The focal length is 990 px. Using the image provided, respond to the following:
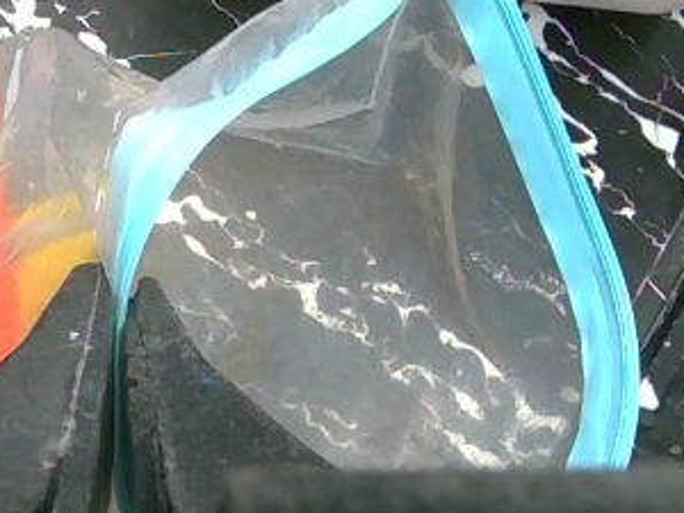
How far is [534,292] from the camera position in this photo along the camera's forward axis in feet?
1.383

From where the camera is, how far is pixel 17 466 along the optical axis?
7.5 cm

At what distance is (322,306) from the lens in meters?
0.389

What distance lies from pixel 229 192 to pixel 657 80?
217mm

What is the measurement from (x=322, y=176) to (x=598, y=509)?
1.236 ft

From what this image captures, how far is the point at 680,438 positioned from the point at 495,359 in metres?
0.079

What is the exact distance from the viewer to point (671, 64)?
49.4 centimetres

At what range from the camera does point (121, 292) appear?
5.04 inches

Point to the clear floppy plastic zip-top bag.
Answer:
(368, 220)

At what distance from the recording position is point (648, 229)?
17.91 inches

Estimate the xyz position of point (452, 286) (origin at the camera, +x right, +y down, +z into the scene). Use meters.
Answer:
(0.041, 0.011, 0.410)

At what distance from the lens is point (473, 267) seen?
16.36 inches

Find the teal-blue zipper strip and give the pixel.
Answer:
(562,197)

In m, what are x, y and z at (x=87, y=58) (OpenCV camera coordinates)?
(-0.104, -0.081, 0.390)

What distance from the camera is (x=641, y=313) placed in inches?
17.25
